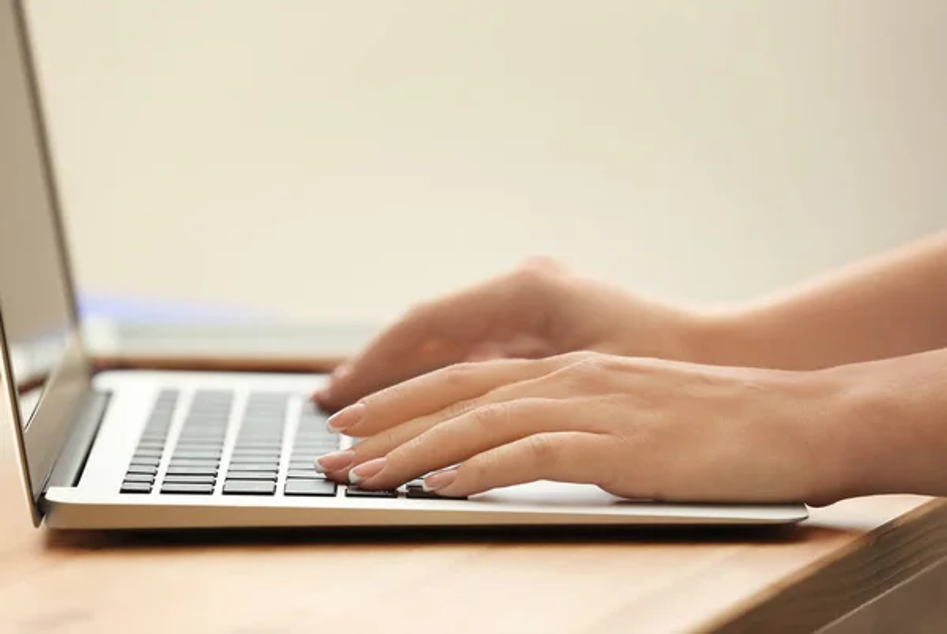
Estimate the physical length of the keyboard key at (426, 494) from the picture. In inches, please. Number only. 0.7
